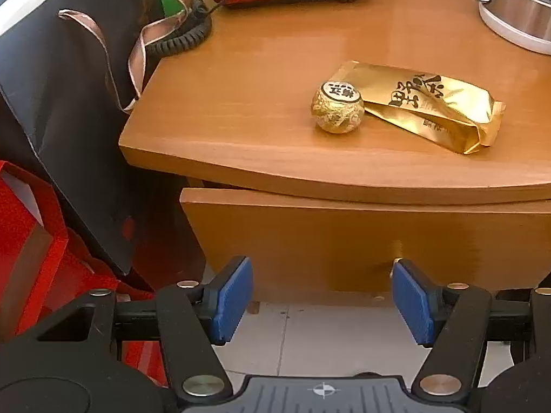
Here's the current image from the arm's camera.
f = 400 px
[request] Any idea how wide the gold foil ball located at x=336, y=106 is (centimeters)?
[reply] approx. 3.6cm
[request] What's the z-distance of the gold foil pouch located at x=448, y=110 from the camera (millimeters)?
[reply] approx. 286mm
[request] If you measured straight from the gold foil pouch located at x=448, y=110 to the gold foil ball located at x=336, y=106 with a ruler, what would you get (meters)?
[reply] approx. 0.085m
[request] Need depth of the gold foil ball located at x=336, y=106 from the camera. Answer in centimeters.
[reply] approx. 26.9cm
